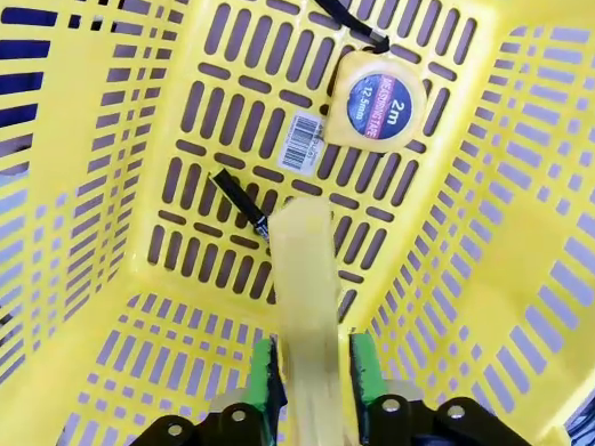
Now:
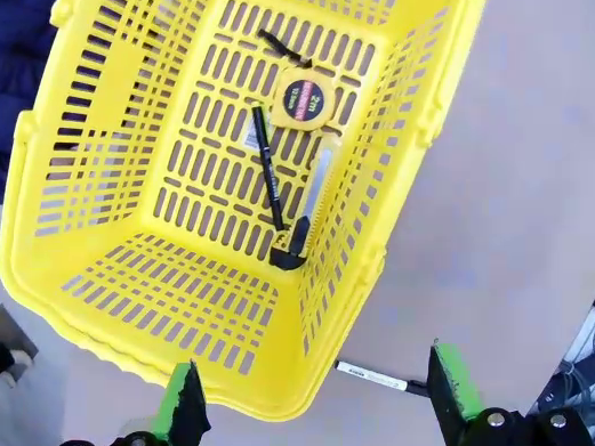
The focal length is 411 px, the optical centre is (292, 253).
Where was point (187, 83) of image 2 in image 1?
[185, 68]
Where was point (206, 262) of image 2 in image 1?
[235, 332]
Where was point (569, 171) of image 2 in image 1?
out of view
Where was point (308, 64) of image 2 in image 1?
[384, 44]
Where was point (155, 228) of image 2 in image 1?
[154, 282]
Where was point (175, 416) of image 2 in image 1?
on the gripper
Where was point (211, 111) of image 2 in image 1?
[227, 111]
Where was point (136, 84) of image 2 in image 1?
[105, 93]
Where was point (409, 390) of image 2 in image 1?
hidden
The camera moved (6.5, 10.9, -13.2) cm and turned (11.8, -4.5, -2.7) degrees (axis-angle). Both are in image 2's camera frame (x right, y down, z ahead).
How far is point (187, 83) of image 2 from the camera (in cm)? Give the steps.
In image 1: (185, 68)
Lens distortion: too large to triangulate
Depth ≈ 40.1 cm
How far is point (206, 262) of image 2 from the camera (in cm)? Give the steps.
In image 1: (235, 332)
Lens distortion: small
Corrected for the turn = (235, 332) rotated by (-11.8, 4.5, 2.7) degrees = (259, 421)
Disparity in y = 421 - 262 = 159 px
Pixels from centre = 421 - 253 = 168 px
Depth = (focal length · move down - pixels from centre · move ahead) / disparity = (411 · 10.9 - 168 · (-13.2)) / 159 = (4479.9 - (-2217.6)) / 159 = 6697.5 / 159 = 42.1 cm
